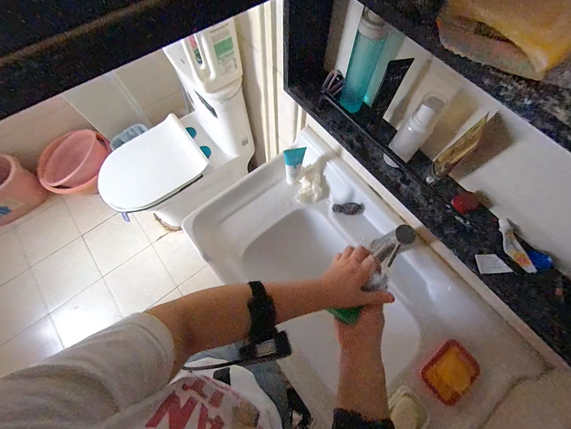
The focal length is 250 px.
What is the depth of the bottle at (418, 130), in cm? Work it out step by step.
Edge pixels: (438, 93), (390, 166)
Real size: about 13.9 cm
Size in the image = sqrt((438 - 390)^2 + (166 - 93)^2) = 87 px
Depth = focal length * real size / size in the image = 250 * 13.9 / 87 = 39.9 cm
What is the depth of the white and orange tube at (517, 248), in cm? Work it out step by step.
Edge pixels: (499, 218), (530, 273)
Real size: about 9.7 cm
Size in the image = sqrt((530 - 499)^2 + (273 - 218)^2) = 63 px
Depth = focal length * real size / size in the image = 250 * 9.7 / 63 = 38.5 cm
